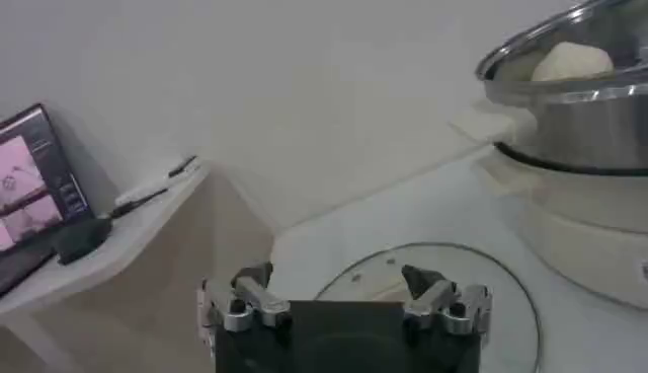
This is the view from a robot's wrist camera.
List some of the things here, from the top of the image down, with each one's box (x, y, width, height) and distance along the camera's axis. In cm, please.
- laptop: [0, 104, 93, 192], 65.5 cm
- black computer mouse: [53, 218, 59, 47], 47.5 cm
- round glass lid: [317, 243, 225, 130], 31.5 cm

